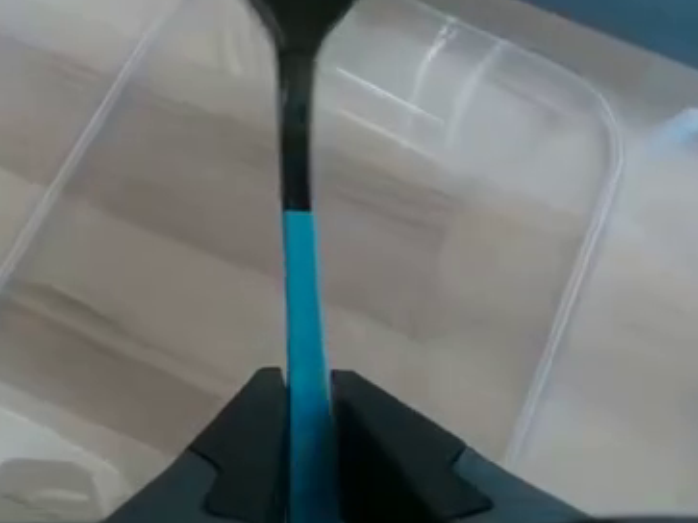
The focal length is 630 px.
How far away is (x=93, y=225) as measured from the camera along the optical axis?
13.8cm

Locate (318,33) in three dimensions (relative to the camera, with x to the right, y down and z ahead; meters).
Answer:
(-0.006, -0.045, 0.125)

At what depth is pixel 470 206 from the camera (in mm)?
157

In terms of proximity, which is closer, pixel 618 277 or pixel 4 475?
pixel 4 475

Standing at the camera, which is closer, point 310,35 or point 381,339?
point 310,35

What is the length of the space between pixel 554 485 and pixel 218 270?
0.088 m

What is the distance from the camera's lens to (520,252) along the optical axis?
156 mm

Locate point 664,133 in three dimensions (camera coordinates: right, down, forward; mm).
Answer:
(78, -32, 172)

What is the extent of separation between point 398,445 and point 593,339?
9.2 centimetres

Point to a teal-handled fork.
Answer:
(297, 189)

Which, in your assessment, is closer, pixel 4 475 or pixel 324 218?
pixel 4 475

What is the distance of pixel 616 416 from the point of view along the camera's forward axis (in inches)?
5.89

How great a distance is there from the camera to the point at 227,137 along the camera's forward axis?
15.0cm

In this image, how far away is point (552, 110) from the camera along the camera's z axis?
0.550 ft

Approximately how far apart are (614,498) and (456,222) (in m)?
0.070

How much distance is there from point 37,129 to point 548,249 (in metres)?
0.125

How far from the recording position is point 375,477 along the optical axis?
0.260ft

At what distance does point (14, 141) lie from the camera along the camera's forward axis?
0.139 m
